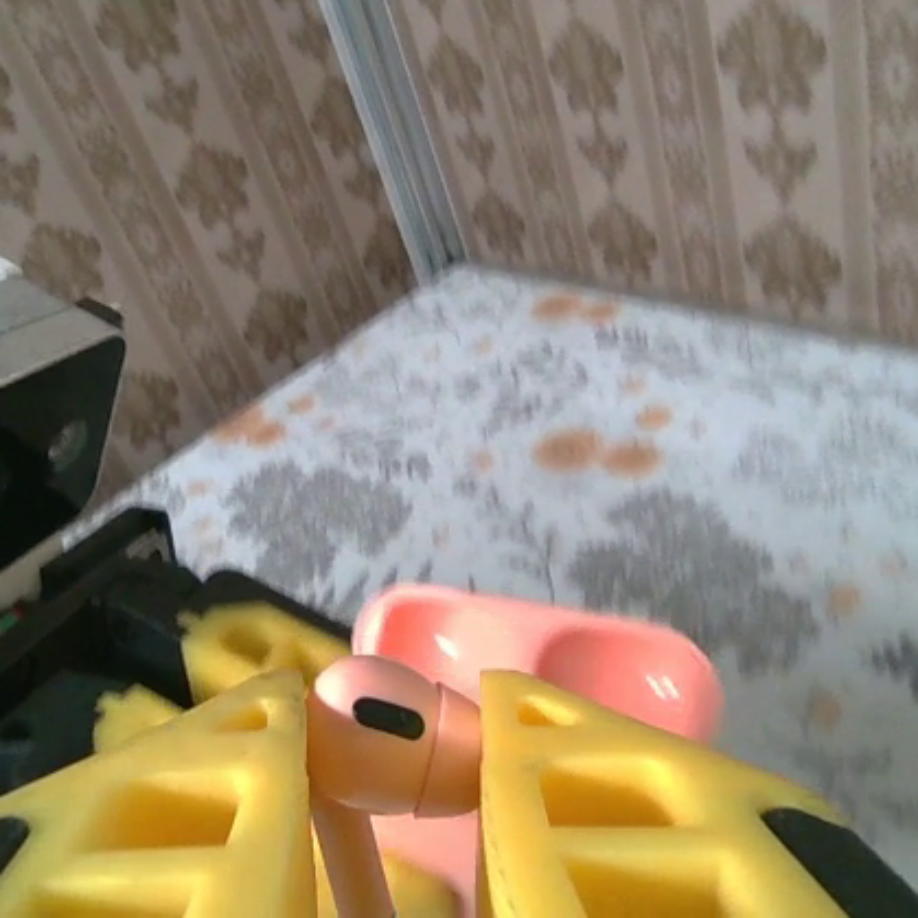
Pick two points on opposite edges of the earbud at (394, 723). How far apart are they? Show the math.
True size ≈ 1.4 cm
Opposite edges: (394, 662), (394, 813)
Size in pixels = 813 − 662 = 151 px
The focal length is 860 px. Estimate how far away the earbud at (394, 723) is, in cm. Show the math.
Distance = focal length × true size ÷ size in pixels = 860 × 1.4 ÷ 151 = 8.0 cm
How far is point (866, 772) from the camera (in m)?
0.306
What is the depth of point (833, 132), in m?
0.489
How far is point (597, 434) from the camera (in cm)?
52.0
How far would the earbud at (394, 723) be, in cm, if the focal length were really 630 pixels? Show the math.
Distance = focal length × true size ÷ size in pixels = 630 × 1.4 ÷ 151 = 5.8 cm
